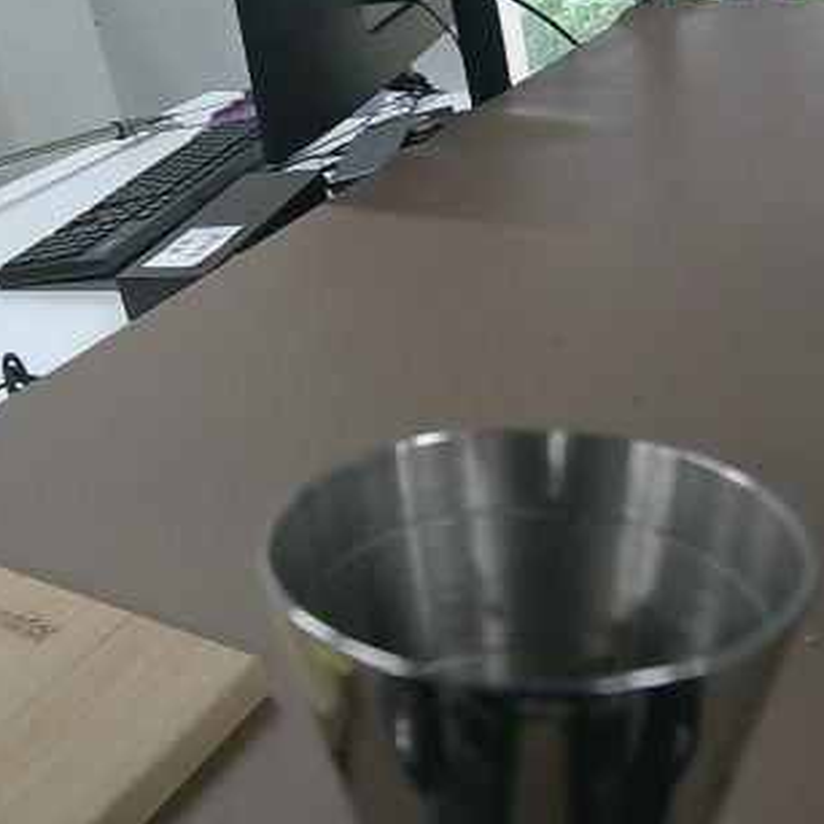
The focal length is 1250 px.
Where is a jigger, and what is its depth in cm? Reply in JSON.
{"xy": [539, 623], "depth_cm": 12.4}
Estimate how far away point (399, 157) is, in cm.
100.3
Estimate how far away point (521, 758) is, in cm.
9.3
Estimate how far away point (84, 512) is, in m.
0.581
